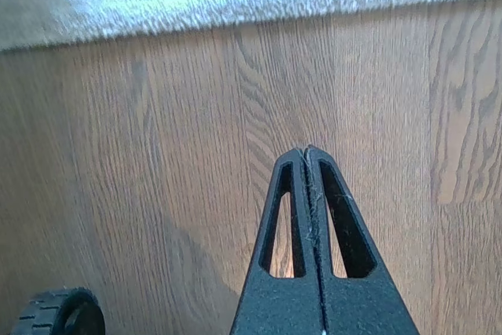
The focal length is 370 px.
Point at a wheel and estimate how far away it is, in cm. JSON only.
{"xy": [60, 320], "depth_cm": 46.8}
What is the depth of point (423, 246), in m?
0.527
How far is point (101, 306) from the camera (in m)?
0.570
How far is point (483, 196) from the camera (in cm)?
51.1
